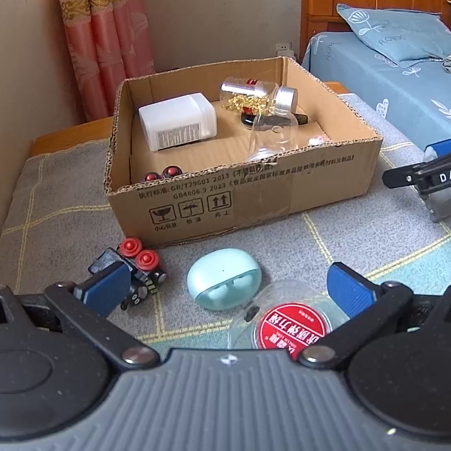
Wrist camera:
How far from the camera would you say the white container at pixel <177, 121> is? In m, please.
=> 0.338 meters
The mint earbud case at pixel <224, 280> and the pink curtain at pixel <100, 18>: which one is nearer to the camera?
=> The mint earbud case
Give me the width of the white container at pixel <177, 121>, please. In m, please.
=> 0.085 meters
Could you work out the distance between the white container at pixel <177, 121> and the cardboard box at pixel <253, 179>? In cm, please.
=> 13.8 centimeters
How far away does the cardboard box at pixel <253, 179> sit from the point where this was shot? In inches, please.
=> 9.7 inches
